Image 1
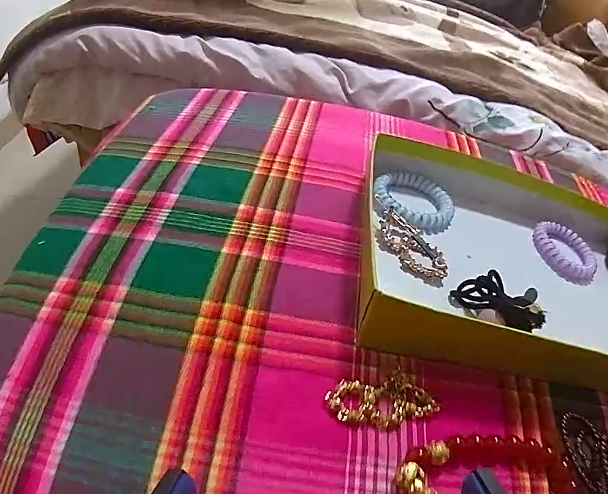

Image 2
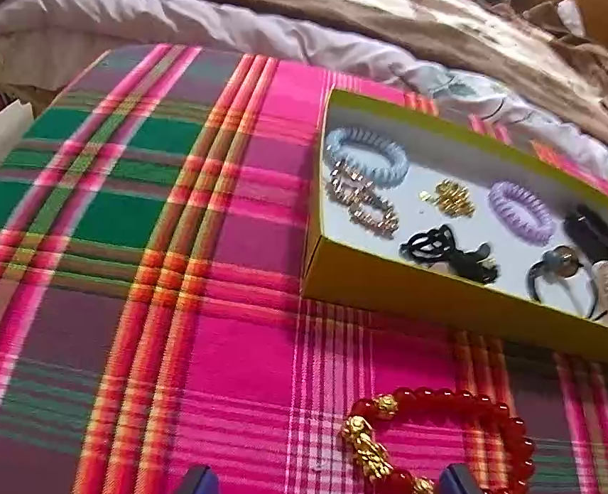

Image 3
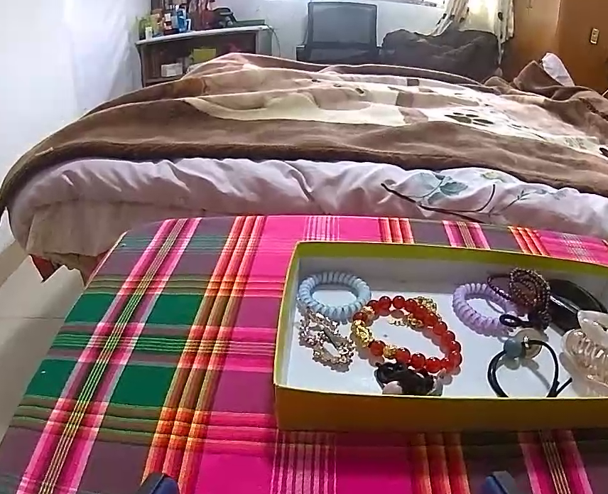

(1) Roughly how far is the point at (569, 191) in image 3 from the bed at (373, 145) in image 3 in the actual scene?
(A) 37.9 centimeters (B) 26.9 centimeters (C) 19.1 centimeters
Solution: A
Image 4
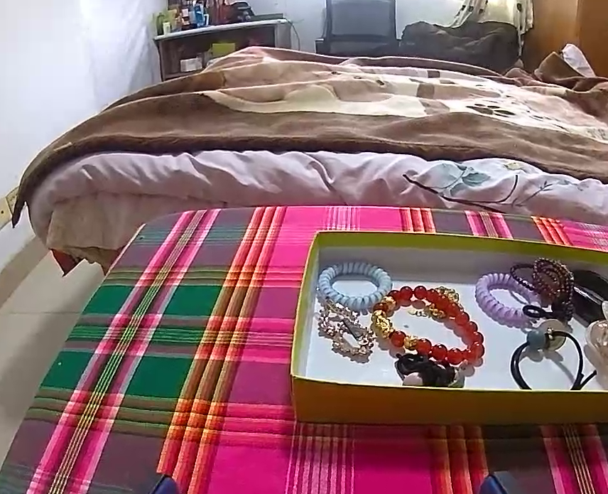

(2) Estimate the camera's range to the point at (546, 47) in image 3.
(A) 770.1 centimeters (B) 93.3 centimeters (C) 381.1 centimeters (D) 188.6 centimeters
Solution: D
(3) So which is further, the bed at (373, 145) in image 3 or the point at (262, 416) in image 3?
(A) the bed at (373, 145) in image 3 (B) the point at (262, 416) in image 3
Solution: A
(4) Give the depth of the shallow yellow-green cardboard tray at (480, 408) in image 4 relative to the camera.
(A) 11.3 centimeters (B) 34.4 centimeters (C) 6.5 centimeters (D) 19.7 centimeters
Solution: D
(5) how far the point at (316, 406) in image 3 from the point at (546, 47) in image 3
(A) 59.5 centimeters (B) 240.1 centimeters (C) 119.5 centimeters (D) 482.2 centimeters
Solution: B
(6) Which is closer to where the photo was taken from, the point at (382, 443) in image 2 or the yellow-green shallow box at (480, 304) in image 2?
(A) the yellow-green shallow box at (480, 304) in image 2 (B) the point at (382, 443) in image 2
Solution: B
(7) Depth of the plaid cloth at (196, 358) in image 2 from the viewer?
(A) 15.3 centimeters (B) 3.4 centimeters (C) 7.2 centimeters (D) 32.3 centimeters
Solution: A
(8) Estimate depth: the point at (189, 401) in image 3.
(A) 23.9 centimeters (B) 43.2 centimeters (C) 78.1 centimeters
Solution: A
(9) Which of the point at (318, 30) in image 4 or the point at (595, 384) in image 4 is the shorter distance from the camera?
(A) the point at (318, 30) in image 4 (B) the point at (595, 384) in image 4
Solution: B
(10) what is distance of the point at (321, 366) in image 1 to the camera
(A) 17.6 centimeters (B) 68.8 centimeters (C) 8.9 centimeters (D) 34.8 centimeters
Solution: A
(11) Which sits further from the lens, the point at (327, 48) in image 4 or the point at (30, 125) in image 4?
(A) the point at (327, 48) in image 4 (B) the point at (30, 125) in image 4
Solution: A
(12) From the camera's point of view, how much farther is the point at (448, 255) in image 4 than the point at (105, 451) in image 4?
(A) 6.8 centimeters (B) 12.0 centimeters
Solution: B
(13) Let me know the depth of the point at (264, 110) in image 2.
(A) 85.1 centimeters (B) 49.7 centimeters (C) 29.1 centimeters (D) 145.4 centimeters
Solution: C
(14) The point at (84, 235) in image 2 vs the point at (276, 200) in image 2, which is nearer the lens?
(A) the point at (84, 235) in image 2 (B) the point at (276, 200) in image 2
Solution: A
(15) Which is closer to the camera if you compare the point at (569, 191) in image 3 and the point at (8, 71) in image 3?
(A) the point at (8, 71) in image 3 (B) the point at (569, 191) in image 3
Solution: B
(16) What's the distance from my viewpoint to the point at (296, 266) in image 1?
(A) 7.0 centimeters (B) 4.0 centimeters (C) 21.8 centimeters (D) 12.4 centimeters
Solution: C
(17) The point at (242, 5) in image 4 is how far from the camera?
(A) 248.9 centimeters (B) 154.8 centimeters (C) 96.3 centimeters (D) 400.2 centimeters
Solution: A
